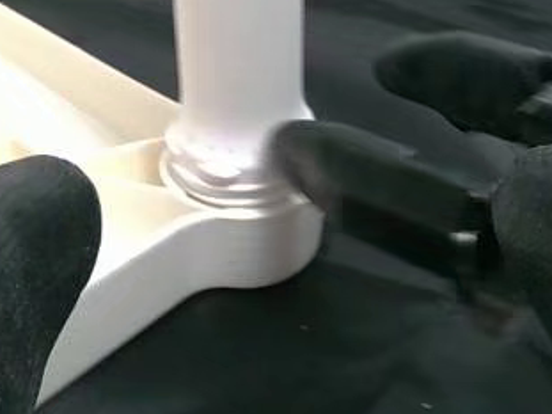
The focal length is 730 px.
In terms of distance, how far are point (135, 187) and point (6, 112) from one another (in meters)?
0.101

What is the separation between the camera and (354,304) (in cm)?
22.4

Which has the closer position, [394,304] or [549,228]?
[549,228]

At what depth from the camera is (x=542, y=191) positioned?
0.088 meters

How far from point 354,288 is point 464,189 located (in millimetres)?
80

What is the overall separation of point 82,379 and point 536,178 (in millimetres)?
149

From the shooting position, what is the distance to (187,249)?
0.682 ft

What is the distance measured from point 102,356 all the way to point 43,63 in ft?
0.515

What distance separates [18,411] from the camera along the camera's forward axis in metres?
0.074

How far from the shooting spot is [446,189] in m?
0.156

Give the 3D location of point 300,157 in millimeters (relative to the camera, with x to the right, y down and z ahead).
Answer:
(6, -13, 188)

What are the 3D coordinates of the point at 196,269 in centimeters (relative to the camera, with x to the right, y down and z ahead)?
(-2.4, 1.8, 21.5)

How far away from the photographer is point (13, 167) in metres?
0.086

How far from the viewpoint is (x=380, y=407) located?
0.647 ft

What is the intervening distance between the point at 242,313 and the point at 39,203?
142 millimetres

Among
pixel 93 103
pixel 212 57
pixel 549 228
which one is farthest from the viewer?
pixel 93 103

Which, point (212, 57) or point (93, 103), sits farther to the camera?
point (93, 103)

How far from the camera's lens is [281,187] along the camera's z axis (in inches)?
8.15

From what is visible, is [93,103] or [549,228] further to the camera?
[93,103]

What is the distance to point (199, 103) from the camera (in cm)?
20.0

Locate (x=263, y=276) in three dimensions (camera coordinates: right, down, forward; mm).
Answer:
(-4, 20, 214)

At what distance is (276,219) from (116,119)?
0.315 feet

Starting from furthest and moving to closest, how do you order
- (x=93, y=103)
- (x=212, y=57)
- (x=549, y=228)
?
(x=93, y=103), (x=212, y=57), (x=549, y=228)
